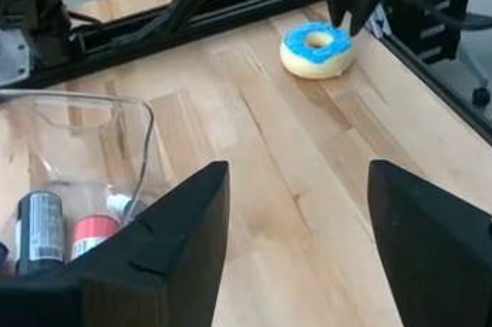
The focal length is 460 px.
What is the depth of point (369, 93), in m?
0.484
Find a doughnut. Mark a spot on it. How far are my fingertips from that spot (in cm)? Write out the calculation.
Where the fingertips would meet: at (302, 177), depth ≈ 11.0 cm
Doughnut: at (317, 51), depth ≈ 49.9 cm
Ahead = object depth − fingertip depth = 49.9 − 11.0 = 38.9 cm
Right of the fingertips ≈ 5.2 cm
Down from the fingertips ≈ -6.7 cm
Total distance = √(ahead² + right² + down²) = √(38.9² + 5.2² + (-6.7)²) = 39.8 cm
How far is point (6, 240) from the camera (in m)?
0.390
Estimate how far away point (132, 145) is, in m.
0.462
